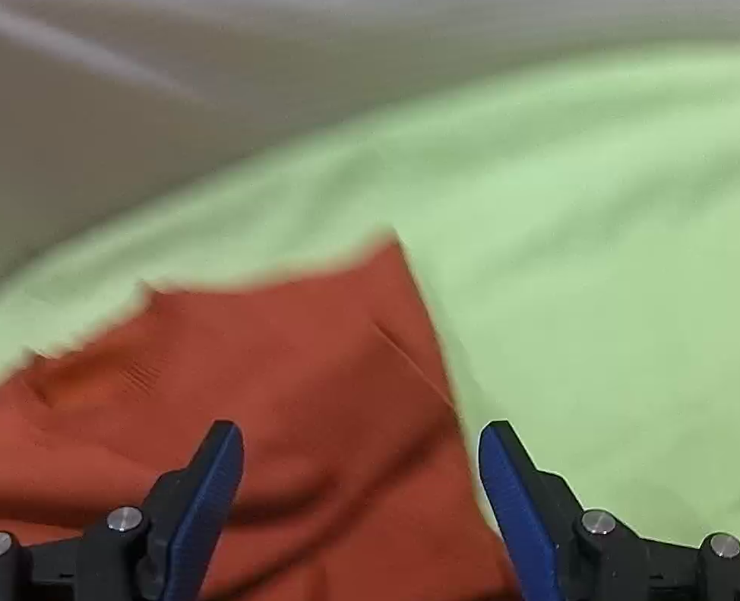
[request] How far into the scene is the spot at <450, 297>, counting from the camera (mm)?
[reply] 219 millimeters
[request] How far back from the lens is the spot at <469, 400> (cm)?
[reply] 17.8 centimeters
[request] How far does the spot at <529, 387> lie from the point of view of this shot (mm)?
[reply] 171 millimeters
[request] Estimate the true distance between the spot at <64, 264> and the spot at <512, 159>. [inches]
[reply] 15.1 inches
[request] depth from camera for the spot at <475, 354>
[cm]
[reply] 19.2 centimeters
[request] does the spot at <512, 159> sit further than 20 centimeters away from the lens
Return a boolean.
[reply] true
